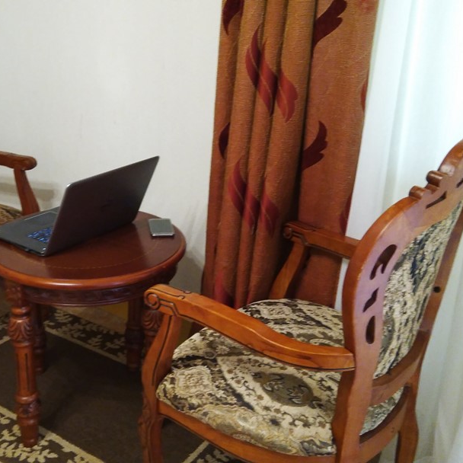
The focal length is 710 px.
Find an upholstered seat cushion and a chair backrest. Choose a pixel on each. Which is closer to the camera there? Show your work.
Upholstered seat cushion: pixel (264, 383), depth ≈ 156.3 cm
Chair backrest: pixel (408, 270), depth ≈ 137.5 cm
Comparison: 137.5 < 156.3
Closer: chair backrest
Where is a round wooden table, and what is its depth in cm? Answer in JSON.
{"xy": [78, 288], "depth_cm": 171.3}
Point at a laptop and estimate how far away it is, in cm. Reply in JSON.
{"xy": [83, 211], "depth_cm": 180.2}
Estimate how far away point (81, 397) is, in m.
2.213
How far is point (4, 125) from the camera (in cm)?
274.0
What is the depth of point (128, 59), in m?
2.313
